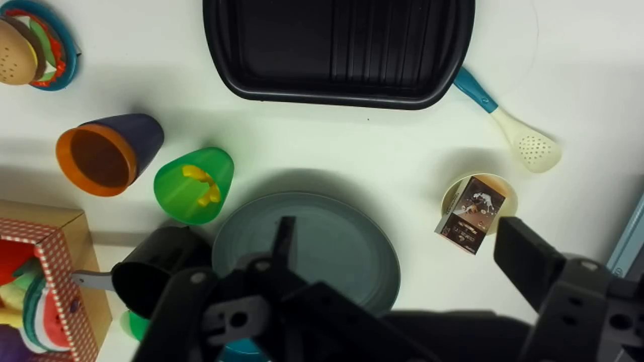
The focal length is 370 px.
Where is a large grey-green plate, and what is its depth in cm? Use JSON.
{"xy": [342, 236], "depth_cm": 48.8}
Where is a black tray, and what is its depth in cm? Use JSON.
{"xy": [347, 100], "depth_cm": 38.8}
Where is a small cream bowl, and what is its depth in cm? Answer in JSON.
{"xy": [509, 206], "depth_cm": 41.7}
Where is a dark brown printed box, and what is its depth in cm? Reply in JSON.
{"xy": [472, 214], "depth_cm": 40.5}
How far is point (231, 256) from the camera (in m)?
0.508
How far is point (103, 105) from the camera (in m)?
0.452
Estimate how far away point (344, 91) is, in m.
0.389
